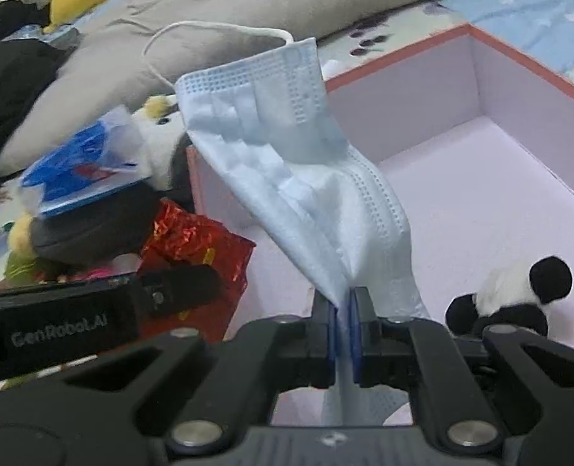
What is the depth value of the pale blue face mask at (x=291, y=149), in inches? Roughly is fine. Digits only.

7

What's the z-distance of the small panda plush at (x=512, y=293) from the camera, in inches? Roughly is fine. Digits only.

11

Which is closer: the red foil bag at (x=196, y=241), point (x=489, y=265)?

red foil bag at (x=196, y=241)

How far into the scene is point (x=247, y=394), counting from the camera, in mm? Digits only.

70

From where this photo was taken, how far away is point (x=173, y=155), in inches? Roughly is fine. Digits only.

19

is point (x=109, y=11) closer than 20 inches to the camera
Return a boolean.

False

